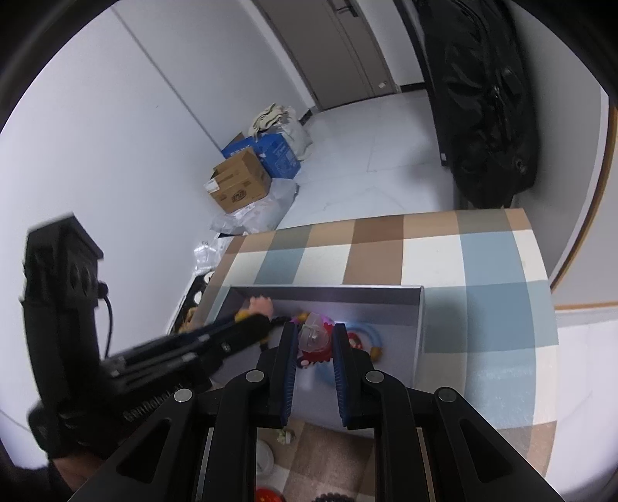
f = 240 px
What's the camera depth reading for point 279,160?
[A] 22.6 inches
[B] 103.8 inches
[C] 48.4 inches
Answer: C
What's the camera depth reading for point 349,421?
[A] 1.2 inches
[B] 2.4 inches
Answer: B
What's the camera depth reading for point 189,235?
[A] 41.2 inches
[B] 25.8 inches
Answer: A
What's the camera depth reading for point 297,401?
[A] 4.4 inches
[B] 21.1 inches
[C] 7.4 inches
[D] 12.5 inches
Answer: C
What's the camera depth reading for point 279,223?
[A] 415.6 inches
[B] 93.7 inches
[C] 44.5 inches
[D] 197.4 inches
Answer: C
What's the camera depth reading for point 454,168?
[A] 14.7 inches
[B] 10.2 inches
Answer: A
